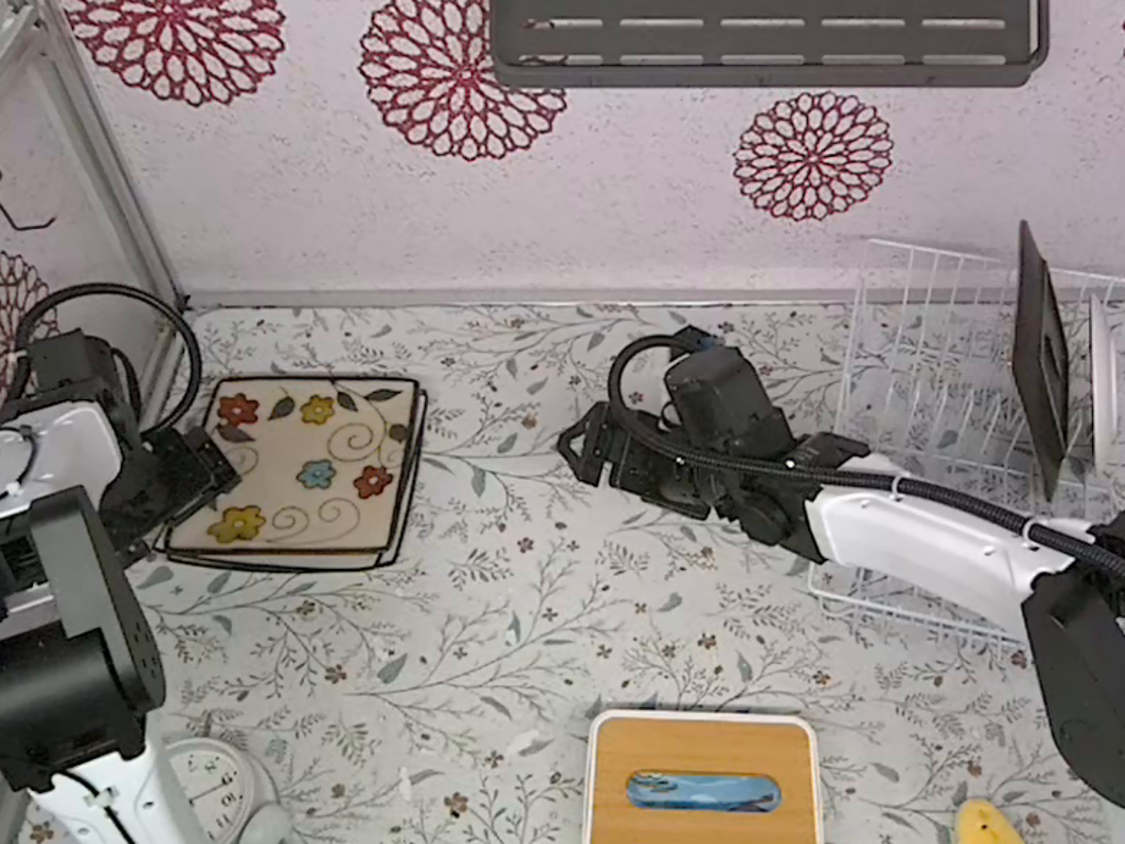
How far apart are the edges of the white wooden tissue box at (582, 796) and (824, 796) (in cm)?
18.5
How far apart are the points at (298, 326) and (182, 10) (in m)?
0.35
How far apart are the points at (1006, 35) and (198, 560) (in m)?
0.87
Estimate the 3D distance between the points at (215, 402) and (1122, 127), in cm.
97.8
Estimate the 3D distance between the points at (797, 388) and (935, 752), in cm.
40.9
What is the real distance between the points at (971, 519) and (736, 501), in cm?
17.9
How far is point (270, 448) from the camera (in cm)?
106.4
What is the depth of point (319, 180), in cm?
114.5
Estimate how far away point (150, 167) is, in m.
1.14
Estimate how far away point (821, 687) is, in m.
0.94
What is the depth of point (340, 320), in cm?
121.0
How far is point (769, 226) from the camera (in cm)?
122.3
